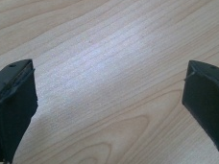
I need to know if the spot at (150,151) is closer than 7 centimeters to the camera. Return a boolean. False
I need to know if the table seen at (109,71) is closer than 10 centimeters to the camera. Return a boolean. False
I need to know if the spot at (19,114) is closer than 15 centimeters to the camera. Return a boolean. True
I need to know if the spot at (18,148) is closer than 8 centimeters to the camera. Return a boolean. False
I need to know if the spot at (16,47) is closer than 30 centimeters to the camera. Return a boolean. True
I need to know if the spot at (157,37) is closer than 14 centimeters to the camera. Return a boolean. False
